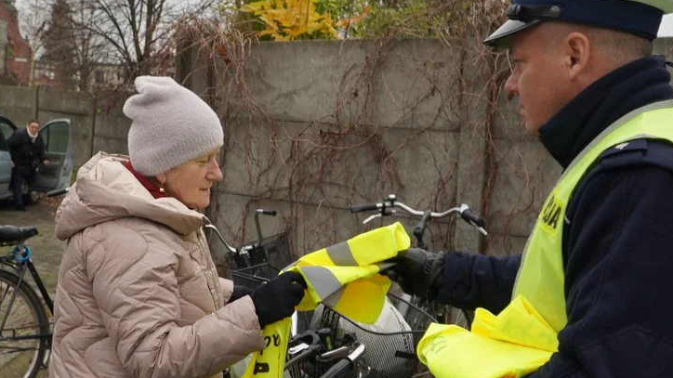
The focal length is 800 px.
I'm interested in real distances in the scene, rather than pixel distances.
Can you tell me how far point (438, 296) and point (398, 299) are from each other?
1918mm

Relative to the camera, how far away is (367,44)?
5.54 meters

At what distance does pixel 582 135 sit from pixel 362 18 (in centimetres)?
489

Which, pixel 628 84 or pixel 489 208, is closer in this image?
pixel 628 84

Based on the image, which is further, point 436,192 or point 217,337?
point 436,192

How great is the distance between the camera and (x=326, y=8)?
6662mm

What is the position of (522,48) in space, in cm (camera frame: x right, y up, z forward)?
(38, 29, 171)

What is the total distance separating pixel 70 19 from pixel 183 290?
1518cm

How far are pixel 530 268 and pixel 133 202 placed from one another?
1.13m

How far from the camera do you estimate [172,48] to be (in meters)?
6.52

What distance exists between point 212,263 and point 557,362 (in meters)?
1.33

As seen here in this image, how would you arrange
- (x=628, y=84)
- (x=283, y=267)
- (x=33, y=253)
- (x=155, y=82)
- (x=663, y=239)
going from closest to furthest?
(x=663, y=239)
(x=628, y=84)
(x=155, y=82)
(x=283, y=267)
(x=33, y=253)

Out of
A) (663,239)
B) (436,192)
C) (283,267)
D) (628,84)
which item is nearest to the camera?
(663,239)

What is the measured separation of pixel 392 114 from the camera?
18.1ft

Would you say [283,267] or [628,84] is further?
[283,267]

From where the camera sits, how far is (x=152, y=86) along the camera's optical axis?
98.6 inches

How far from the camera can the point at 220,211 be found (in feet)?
20.8

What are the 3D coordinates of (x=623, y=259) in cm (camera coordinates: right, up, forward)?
(47, -12, 137)

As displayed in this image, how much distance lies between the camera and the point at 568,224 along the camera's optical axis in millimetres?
1528

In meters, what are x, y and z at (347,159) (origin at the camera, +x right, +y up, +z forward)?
(0.07, 0.21, 5.71)

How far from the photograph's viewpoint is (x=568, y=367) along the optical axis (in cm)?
143

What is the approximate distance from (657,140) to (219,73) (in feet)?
16.5

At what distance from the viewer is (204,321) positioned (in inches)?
85.8
